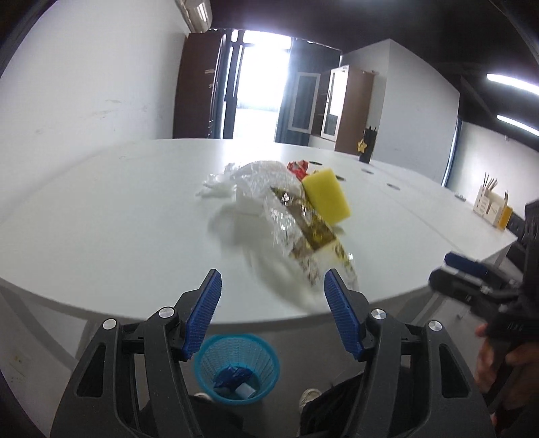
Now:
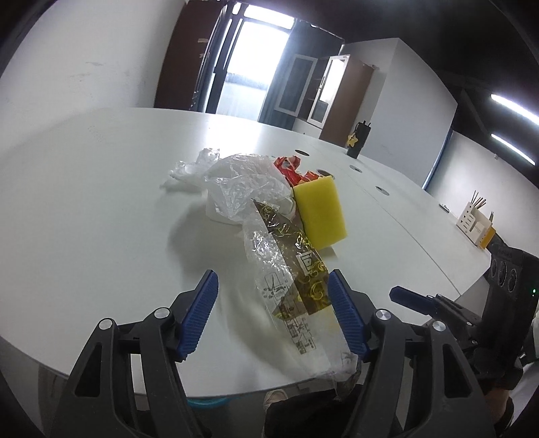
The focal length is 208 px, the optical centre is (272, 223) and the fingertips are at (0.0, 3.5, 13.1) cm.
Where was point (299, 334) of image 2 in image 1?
[309, 268]
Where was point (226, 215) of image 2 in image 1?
[251, 197]
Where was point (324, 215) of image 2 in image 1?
[328, 197]
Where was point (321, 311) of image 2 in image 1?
[323, 249]
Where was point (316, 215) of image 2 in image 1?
[322, 199]
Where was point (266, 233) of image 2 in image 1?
[280, 205]
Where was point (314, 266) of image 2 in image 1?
[314, 219]
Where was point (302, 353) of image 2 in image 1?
[312, 286]
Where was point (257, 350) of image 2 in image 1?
[280, 292]
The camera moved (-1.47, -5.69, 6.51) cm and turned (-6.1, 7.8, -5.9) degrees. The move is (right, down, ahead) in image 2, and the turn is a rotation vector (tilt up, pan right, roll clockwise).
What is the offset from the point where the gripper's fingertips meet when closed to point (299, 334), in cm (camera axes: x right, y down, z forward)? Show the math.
Same point in image 1: (309, 268)
Lens distortion: too large to triangulate
Depth ≈ 13.8 cm
Right of the camera ≈ 2.0 cm
Down from the camera ≈ 8.2 cm
Offset = (right, down, depth) − fingertips = (2.0, 8.2, 13.8) − (0.0, 3.5, 13.1) = (2.0, 4.7, 0.7) cm
Is that point where the fingertips would close? no
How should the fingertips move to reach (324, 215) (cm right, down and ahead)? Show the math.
Same point in image 1: (328, 197)
Lens distortion: small
Without the rotation = (328, 197) rotated by (6.1, -7.8, 5.9) degrees = (303, 180)
Disparity in y = 180 − 215 = -35 px
Pixels from centre = 180 − 223 = -43 px
Depth = (focal length × move down − pixels from centre × move ahead) ÷ disparity = (208 × (-5.69) − (-43) × 6.51) ÷ (-35) = (-1183.52 − (-279.93)) ÷ (-35) = -903.59 ÷ (-35) = 25.8 cm
Right of the camera ≈ 6.6 cm
Down from the camera ≈ -1.1 cm
Offset = (right, down, depth) − fingertips = (6.6, -1.1, 25.8) − (0.0, 3.5, 13.1) = (6.6, -4.6, 12.7) cm
Is that point where the fingertips would close? no
